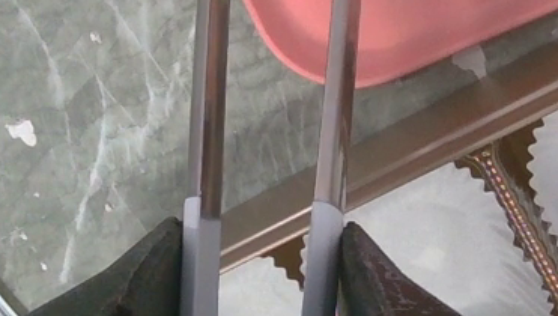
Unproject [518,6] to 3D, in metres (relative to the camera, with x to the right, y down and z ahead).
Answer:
(0.077, -0.049, 0.207)

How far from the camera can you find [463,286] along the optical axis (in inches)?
9.66

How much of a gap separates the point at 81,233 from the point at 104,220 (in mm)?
13

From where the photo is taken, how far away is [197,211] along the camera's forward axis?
0.452 feet

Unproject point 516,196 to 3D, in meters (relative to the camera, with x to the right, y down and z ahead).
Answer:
(0.069, 0.011, 0.186)

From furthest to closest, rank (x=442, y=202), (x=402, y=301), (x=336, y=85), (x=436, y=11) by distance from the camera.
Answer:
(x=442, y=202) → (x=436, y=11) → (x=336, y=85) → (x=402, y=301)

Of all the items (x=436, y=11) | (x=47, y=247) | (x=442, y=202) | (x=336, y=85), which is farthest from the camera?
(x=47, y=247)

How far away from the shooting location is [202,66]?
0.470ft

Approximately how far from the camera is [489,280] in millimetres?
242

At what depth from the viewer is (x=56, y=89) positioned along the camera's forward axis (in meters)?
0.258

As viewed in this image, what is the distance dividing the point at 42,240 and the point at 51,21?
0.096 m

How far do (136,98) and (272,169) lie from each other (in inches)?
2.34

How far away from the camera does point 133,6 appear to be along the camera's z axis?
0.239m

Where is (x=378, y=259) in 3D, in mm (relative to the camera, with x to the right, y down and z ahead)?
(18, 18, 115)

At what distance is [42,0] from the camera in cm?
24.6

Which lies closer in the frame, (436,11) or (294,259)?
(436,11)

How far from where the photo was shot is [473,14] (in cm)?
21.2

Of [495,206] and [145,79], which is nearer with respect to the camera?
[495,206]

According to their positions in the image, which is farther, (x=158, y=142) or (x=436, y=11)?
(x=158, y=142)

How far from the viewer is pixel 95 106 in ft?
0.841

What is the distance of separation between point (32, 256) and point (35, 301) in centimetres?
2.3

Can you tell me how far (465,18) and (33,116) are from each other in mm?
171
